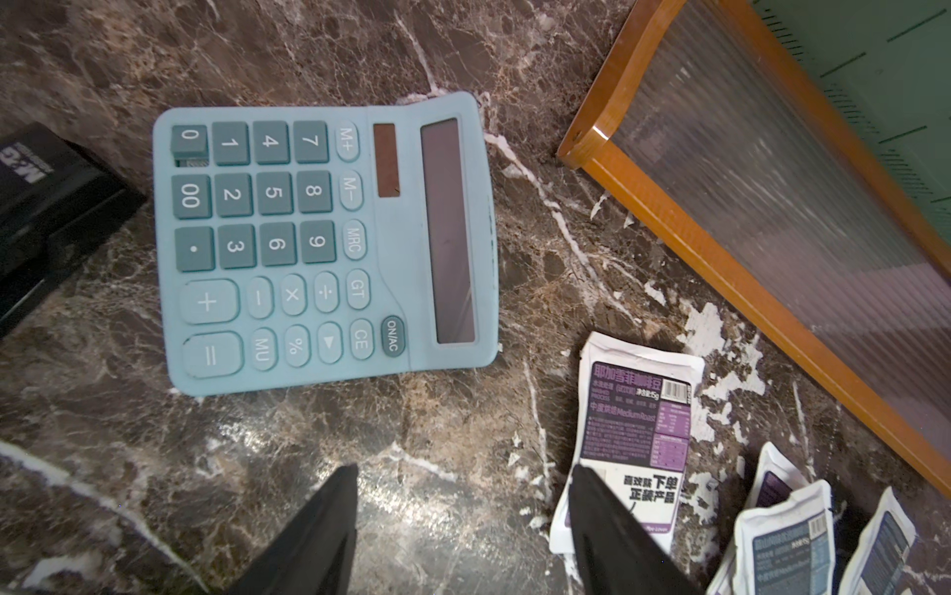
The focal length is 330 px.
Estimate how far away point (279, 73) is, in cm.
16.8
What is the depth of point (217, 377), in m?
0.143
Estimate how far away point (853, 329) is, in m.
0.282
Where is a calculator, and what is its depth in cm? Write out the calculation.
Location: (319, 242)
Endpoints: (157, 254), (495, 235)
Size in the image = √((495 - 157)² + (254 - 235)²) = 339 px
Actual size ≈ 14.3 cm
Depth = focal length · actual size / size in the image = 330 · 14.3 / 339 = 13.9 cm
